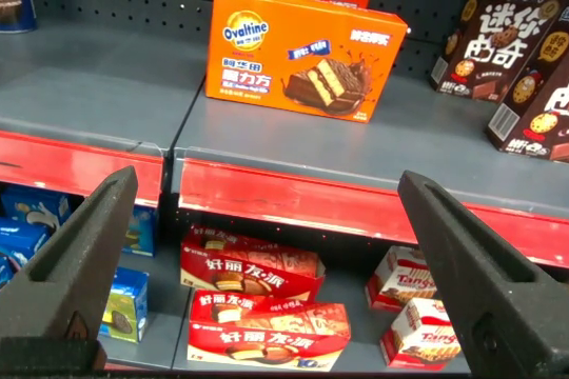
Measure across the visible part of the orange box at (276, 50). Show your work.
Real span: about 17.6 cm
Endpoints: (210, 40), (390, 68)
Span in pixels = sqrt((390 - 210)^2 + (68 - 40)^2) = 182 px
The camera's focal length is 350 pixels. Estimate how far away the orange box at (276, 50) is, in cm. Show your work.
Depth = focal length * real span / span in pixels = 350 * 17.6 / 182 = 33.8 cm
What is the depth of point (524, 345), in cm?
6.8
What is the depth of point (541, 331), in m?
0.066
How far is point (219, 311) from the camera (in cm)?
50.9
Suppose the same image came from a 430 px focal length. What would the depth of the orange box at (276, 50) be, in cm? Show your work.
Depth = focal length * real span / span in pixels = 430 * 17.6 / 182 = 41.6 cm
